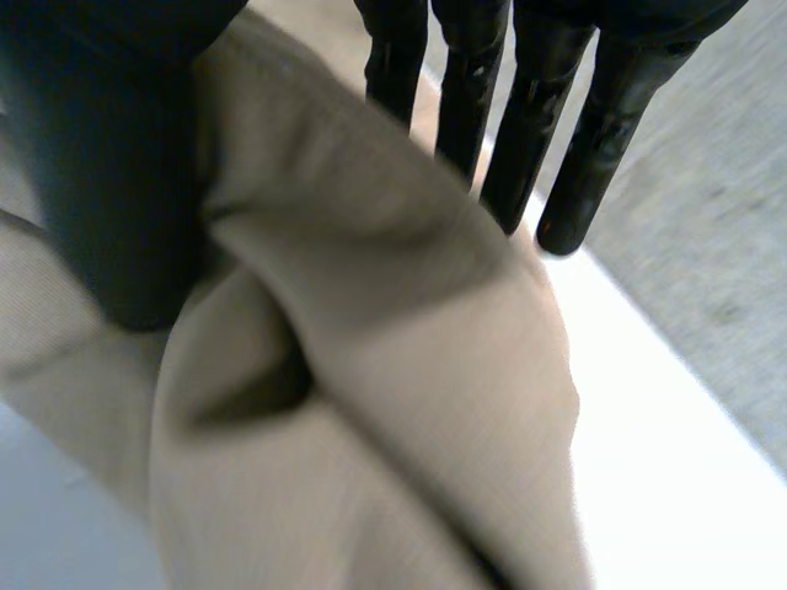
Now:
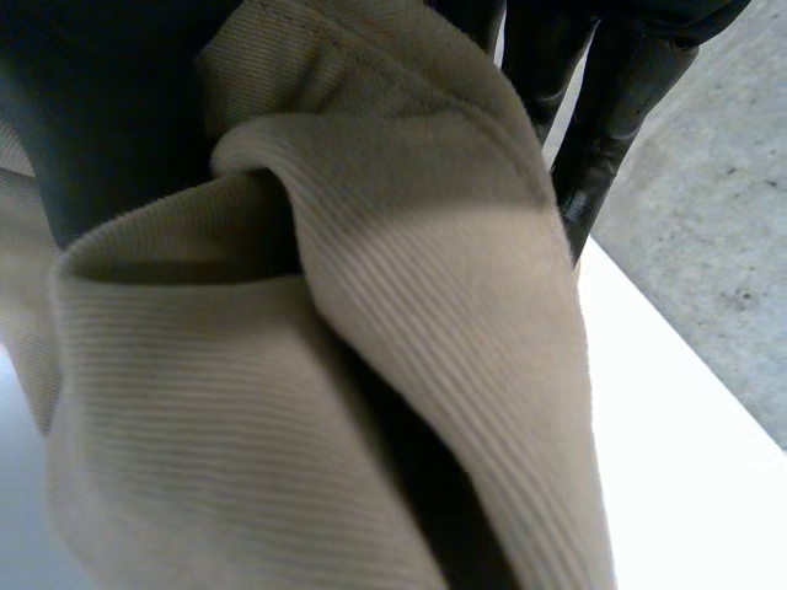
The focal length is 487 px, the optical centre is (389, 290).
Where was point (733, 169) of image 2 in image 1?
[721, 189]
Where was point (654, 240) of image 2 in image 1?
[645, 256]
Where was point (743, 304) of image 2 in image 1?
[728, 318]
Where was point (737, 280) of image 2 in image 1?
[722, 296]
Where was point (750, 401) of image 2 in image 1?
[737, 407]
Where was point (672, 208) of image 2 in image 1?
[662, 225]
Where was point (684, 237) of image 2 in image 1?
[673, 254]
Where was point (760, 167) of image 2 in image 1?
[747, 188]
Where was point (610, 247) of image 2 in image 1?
[602, 261]
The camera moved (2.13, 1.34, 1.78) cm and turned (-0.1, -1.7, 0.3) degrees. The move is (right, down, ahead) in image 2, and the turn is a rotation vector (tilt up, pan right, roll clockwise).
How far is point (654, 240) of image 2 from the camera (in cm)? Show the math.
Match in image 1: (645, 256)
Lens distortion: small
With the camera's turn undone = (645, 256) rotated by (0.1, 1.7, -0.3) degrees = (664, 253)
Parallax in y = 253 - 240 = 13 px
Pixels from centre = 253 - 290 = -37 px
Depth = (focal length * move down - pixels from centre * move ahead) / parallax = (487 * 1.34 - (-37) * 1.78) / 13 = (652.58 - (-65.86)) / 13 = 718.44 / 13 = 55.3 cm
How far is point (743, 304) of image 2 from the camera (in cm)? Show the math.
Match in image 1: (728, 318)
Lens distortion: small
With the camera's turn undone = (728, 318) rotated by (0.1, 1.7, -0.3) degrees = (750, 316)
Parallax in y = 316 - 304 = 12 px
Pixels from centre = 316 - 290 = 26 px
Depth = (focal length * move down - pixels from centre * move ahead) / parallax = (487 * 1.34 - 26 * 1.78) / 12 = (652.58 - 46.28) / 12 = 606.3 / 12 = 50.5 cm
